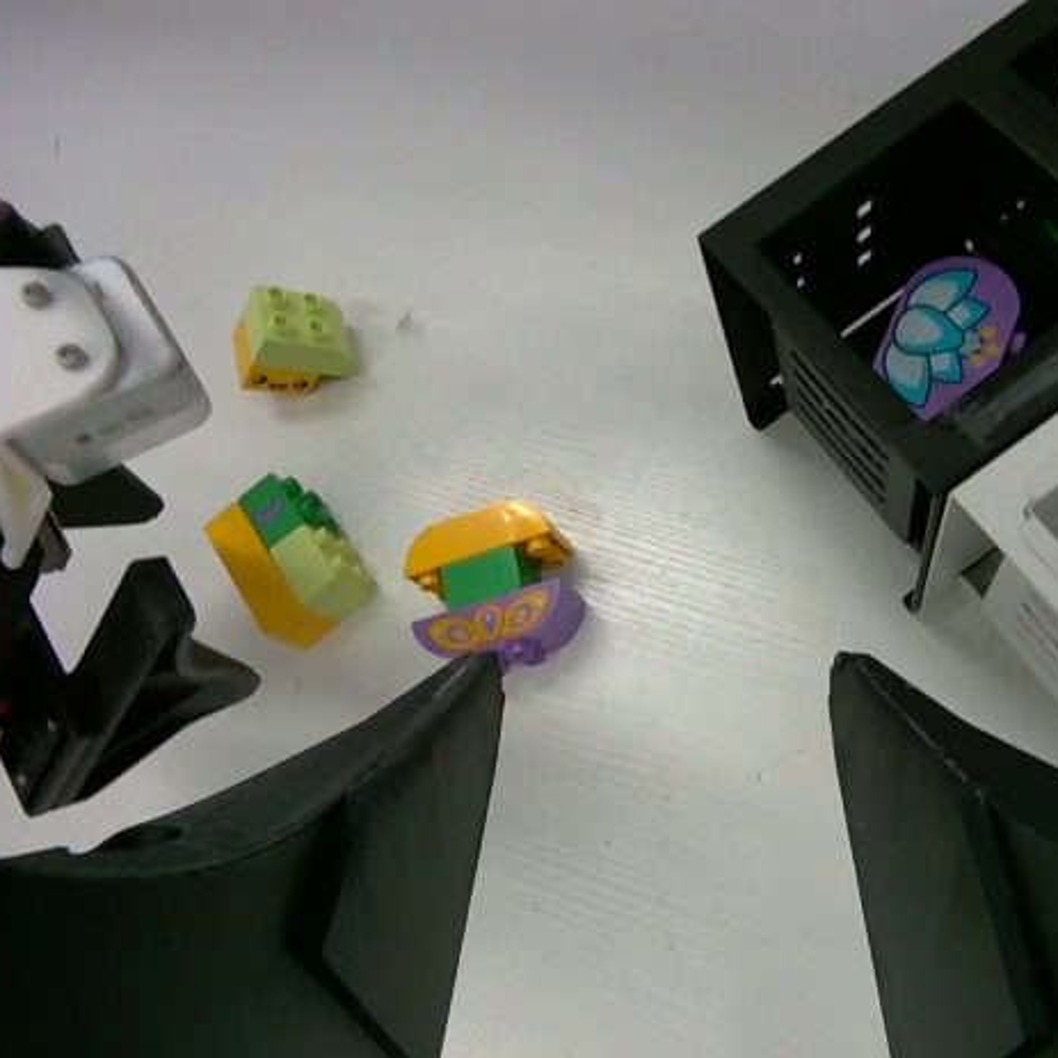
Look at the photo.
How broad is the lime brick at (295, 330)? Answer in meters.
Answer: approx. 0.046 m
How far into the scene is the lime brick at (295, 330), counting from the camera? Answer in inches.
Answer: approx. 16.1 in
